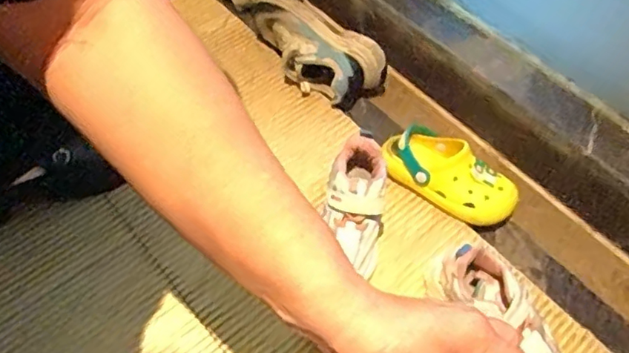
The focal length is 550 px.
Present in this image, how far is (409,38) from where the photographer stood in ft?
2.485

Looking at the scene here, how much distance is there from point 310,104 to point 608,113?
377 millimetres

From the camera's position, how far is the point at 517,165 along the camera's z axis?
0.732 metres

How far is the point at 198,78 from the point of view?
0.985ft

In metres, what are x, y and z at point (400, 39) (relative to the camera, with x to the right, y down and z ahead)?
(0.121, -0.193, 0.774)

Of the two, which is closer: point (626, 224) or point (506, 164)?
point (626, 224)

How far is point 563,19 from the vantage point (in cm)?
68.8

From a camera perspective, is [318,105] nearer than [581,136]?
No

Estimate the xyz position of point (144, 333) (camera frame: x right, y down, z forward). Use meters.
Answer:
(-0.183, 0.169, 0.592)

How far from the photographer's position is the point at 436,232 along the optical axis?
67.5cm

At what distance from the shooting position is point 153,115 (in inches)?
11.83

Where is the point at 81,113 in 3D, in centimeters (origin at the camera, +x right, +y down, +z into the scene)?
(-13.2, -3.5, 31.1)

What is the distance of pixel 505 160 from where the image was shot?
2.441ft

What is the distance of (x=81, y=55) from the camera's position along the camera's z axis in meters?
0.300

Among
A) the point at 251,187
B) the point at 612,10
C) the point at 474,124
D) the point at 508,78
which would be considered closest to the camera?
the point at 251,187

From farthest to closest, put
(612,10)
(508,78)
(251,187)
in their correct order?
(508,78)
(612,10)
(251,187)

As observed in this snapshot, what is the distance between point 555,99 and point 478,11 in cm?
20.4

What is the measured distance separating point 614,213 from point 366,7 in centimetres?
43.0

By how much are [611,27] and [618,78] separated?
0.086m

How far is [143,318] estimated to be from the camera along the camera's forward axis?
60.6cm

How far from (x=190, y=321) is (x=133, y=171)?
1.105 feet

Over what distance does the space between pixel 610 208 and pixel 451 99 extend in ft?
0.814
